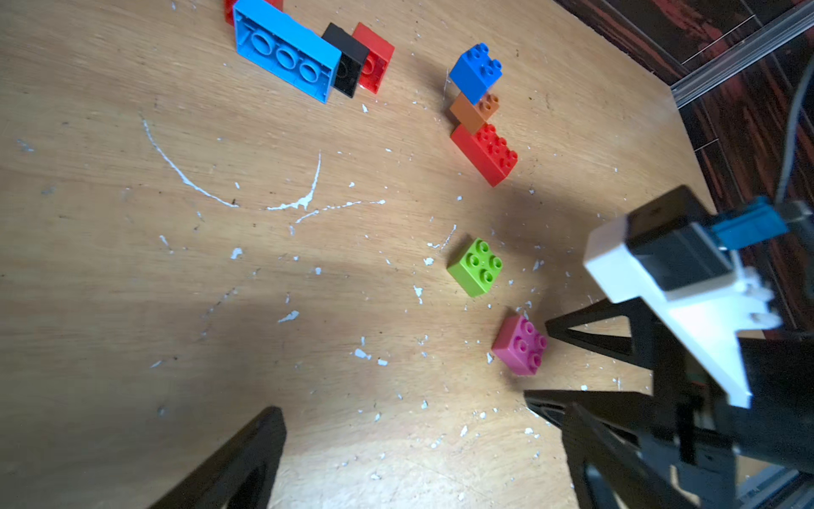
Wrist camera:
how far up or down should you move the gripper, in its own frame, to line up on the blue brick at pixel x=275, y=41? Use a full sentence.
The gripper's vertical error to the blue brick at pixel x=275, y=41, expressed in its own frame, is 12.4 centimetres up.
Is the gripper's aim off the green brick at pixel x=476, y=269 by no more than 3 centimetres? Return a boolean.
False
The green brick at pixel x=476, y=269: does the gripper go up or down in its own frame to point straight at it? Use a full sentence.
In the tool frame, pointing straight at the green brick at pixel x=476, y=269 requires the gripper to move down.
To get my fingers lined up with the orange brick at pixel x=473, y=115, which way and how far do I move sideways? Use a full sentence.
In the left-right direction, the orange brick at pixel x=473, y=115 is displaced from the claw by 5.0 centimetres to the right.
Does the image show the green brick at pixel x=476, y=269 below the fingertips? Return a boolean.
False.
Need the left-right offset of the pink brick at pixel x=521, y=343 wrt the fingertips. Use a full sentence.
Lining my fingers up with the pink brick at pixel x=521, y=343 takes a sideways move of 8.1 centimetres to the right.
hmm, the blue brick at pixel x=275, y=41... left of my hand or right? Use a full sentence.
The side of the gripper that the blue brick at pixel x=275, y=41 is on is the left.
